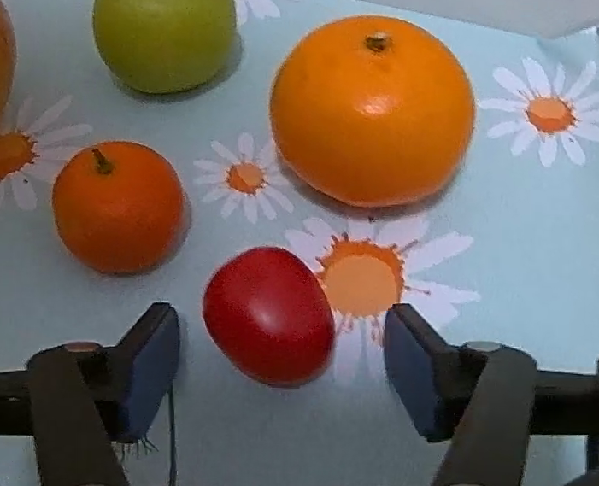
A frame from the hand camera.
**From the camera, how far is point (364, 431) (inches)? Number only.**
6.1

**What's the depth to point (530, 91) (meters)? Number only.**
0.224

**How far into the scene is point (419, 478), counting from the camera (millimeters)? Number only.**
146

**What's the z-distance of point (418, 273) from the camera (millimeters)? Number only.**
181

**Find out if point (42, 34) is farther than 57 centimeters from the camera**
no

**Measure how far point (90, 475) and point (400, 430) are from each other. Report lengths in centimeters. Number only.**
10.2

